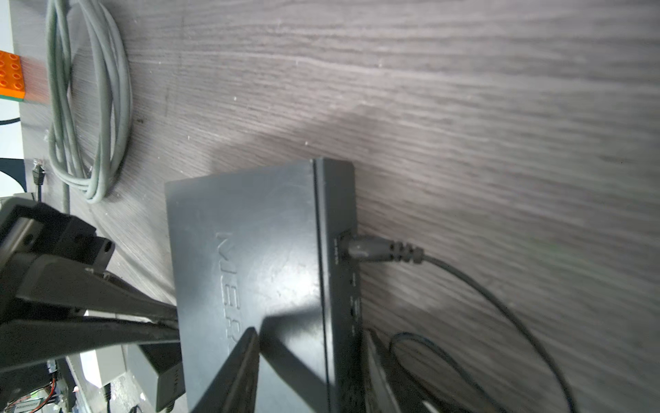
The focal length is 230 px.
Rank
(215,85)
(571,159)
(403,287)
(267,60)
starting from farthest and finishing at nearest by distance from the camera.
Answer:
1. (215,85)
2. (267,60)
3. (403,287)
4. (571,159)

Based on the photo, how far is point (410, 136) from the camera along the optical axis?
81mm

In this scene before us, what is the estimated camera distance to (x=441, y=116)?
2.97 inches

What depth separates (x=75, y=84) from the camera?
0.862 ft

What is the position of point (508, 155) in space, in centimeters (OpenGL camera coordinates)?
(5.7, 1.5, -6.8)

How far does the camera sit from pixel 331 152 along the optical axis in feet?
0.32

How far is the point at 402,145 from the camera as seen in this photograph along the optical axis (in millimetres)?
83

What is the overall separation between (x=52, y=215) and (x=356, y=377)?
0.19 m

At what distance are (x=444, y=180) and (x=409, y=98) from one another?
2.9cm

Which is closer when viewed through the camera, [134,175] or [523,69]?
[523,69]

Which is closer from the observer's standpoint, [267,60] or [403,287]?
[403,287]

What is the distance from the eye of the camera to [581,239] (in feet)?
0.20

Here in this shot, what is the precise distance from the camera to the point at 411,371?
0.09 metres

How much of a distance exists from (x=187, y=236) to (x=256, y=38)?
0.10 m

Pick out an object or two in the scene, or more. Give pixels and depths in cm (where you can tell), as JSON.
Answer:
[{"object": "black barrel plug", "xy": [371, 249]}, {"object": "switch", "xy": [250, 267], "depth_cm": 9.2}]

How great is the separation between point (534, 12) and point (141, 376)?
273 millimetres

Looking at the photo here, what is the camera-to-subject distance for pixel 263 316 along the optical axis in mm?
90

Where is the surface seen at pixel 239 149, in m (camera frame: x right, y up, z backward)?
(-0.042, 0.031, -0.128)
